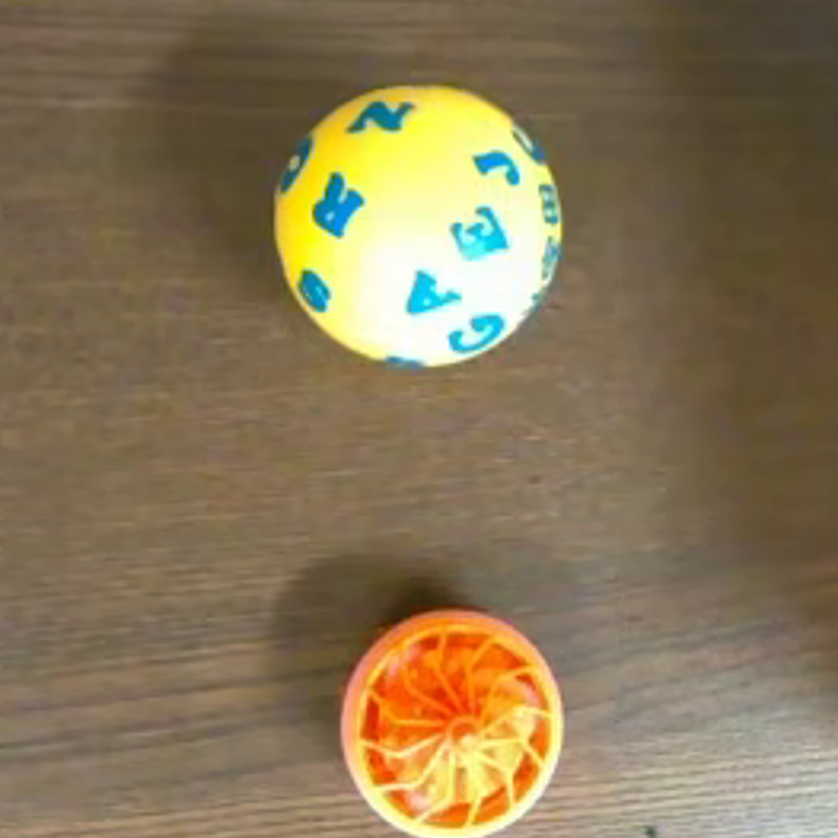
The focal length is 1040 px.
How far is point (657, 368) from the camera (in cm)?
28.5
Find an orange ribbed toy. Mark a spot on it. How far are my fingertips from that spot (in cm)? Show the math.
Where the fingertips would meet: at (406, 745), depth ≈ 9.5 cm
Orange ribbed toy: at (450, 731), depth ≈ 23.3 cm
Ahead = object depth - fingertip depth = 23.3 - 9.5 = 13.8 cm
Right of the fingertips ≈ 0.9 cm
Down from the fingertips ≈ 4.6 cm
Straight-line distance = sqrt(ahead^2 + right^2 + down^2) = sqrt(13.8^2 + 0.9^2 + 4.6^2) = 14.6 cm
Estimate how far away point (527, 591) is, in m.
0.272
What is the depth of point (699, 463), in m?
0.283
